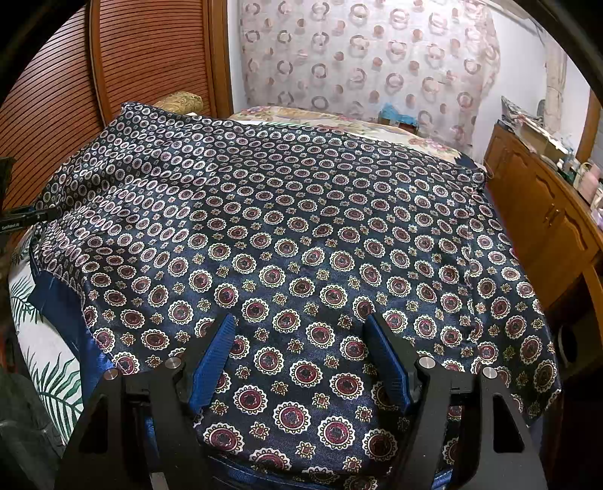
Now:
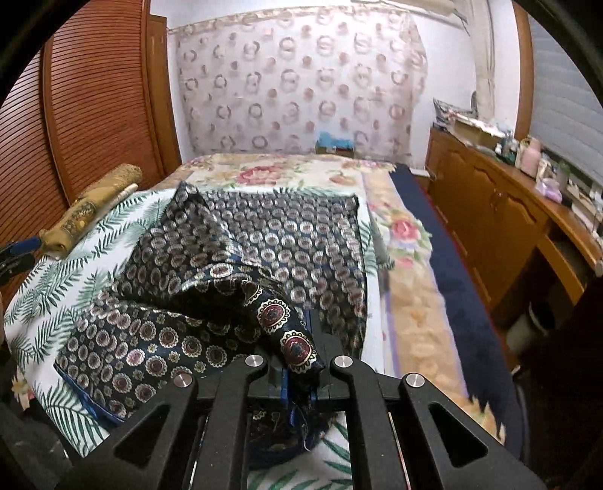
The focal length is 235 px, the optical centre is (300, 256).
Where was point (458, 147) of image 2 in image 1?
[522, 151]
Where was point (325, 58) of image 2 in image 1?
[397, 31]
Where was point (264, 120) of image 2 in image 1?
[327, 82]
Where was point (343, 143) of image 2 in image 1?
[407, 119]
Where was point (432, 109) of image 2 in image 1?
[499, 106]
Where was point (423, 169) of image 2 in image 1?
[481, 164]
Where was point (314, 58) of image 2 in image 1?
[386, 29]
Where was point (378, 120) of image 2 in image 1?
[445, 104]
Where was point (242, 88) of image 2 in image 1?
[307, 46]
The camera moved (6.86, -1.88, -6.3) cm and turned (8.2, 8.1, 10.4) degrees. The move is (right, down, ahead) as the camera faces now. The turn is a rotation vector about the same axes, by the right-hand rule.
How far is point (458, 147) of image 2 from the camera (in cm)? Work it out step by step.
Same point in image 1: (522, 151)
Lens distortion: too large to triangulate
Estimated depth ≈ 128.8 cm
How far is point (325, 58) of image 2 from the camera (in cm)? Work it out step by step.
Same point in image 1: (397, 31)
Lens distortion: too large to triangulate
Estimated depth ≈ 145.3 cm
